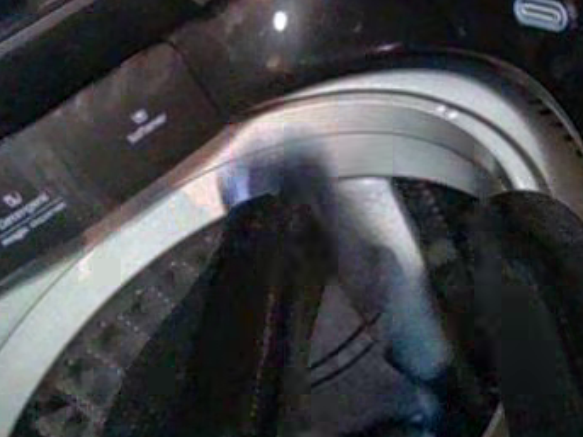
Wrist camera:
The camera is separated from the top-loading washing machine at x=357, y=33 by 0.471 meters.
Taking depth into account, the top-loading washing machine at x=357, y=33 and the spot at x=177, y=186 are 0.174 meters apart.
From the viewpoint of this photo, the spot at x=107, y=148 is 0.470 meters away.
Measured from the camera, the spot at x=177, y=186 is 0.523 meters away.
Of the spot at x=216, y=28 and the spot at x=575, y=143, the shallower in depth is the spot at x=575, y=143.
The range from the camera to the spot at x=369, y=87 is 0.479 meters.
